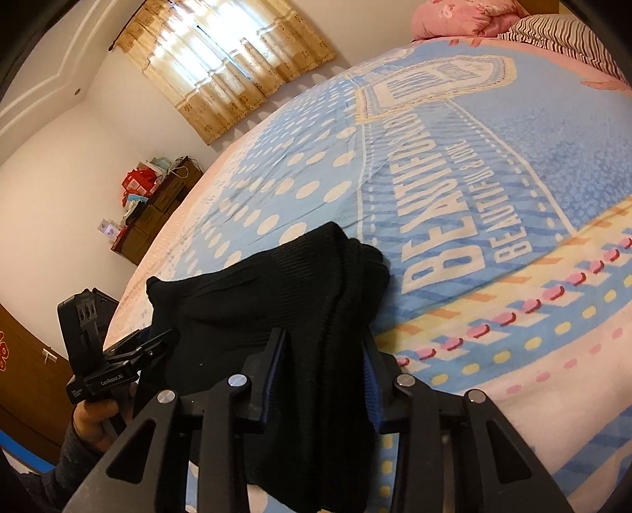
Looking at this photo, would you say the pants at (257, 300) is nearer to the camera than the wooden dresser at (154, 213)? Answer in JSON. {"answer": true}
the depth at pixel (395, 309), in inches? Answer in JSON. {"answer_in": 4.6}
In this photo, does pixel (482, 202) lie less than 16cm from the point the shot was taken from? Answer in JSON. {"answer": true}
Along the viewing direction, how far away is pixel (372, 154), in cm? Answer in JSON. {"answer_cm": 22.8}
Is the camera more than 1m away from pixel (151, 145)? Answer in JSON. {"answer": true}
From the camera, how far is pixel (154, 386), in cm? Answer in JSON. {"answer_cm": 19.9}
